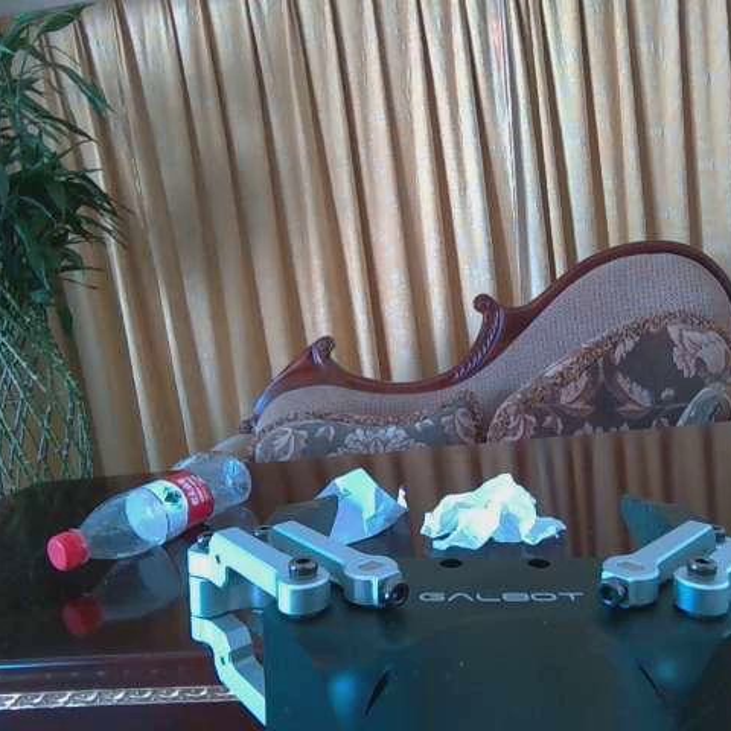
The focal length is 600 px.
[request] Length of the bottle near column 142, row 518?
(1) 0.66 m
(2) 0.37 m
(3) 0.12 m
(4) 0.21 m
[reply] 4
[request] Ignore everything else; how wide is the bottle near column 142, row 518?
(1) 0.06 m
(2) 0.02 m
(3) 0.03 m
(4) 0.11 m
[reply] 1
[request] Work out how far the plant near column 37, row 206 is from the camera's viewpoint.
(1) 1.87 m
(2) 0.86 m
(3) 0.40 m
[reply] 1
